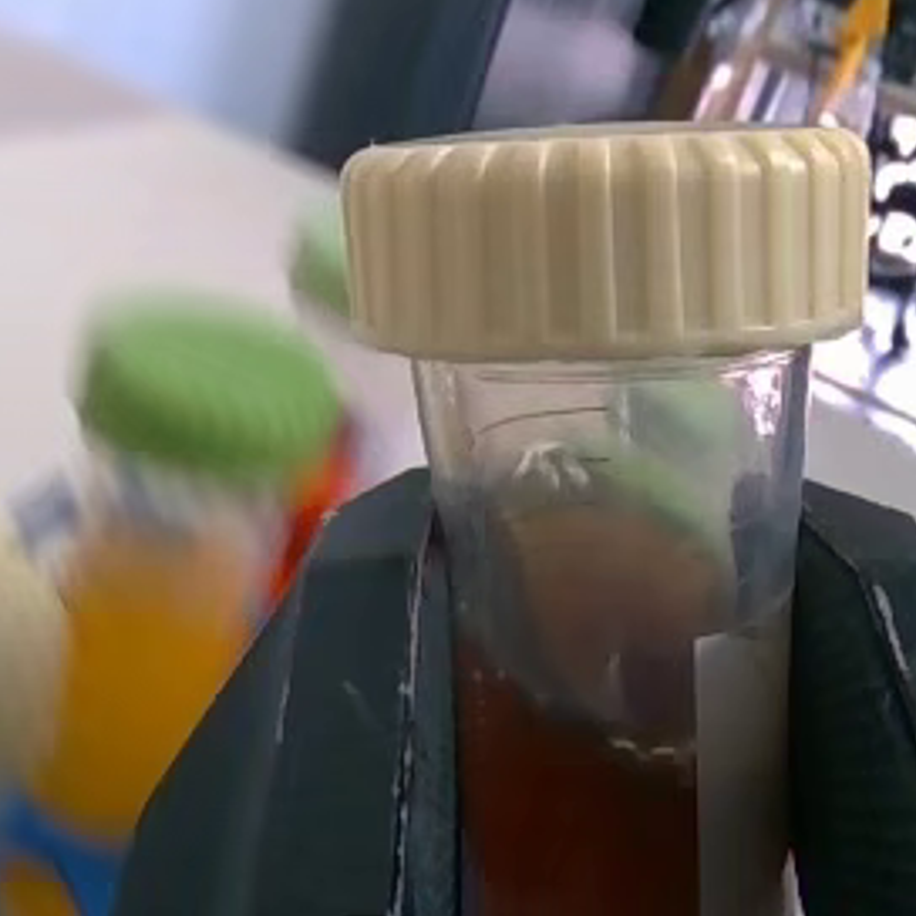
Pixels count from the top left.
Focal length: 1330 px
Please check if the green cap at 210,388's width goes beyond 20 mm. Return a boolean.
true
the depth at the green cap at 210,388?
The green cap at 210,388 sits about 0.174 m away.
